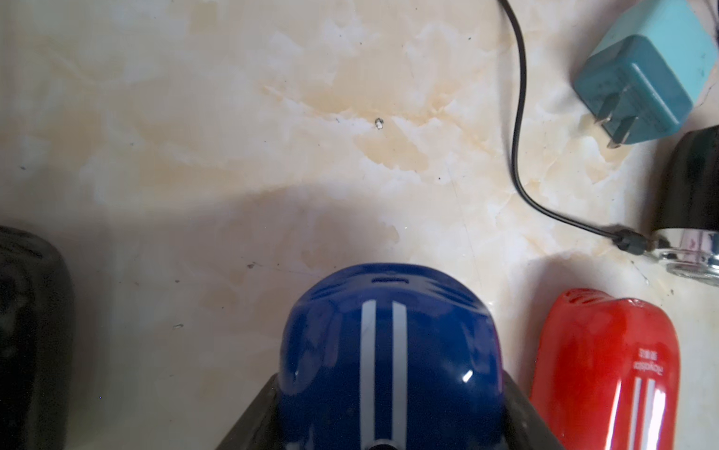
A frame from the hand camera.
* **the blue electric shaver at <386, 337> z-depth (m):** 0.067
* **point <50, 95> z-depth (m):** 0.098
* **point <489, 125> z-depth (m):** 0.128
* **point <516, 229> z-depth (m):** 0.132
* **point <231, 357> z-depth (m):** 0.110
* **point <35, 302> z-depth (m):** 0.085
